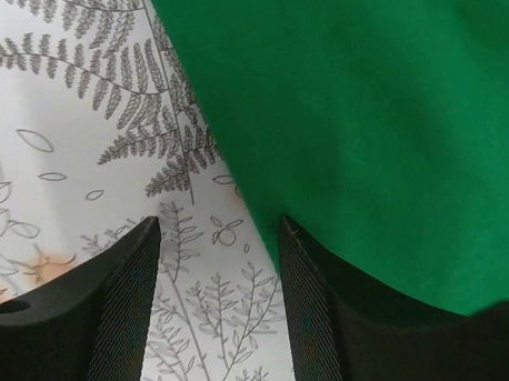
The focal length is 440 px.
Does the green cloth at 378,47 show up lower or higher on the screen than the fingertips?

In the image, the green cloth at 378,47 appears higher than the fingertips.

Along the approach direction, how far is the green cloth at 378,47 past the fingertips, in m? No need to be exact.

Estimated 0.03 m.

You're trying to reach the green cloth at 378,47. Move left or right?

right

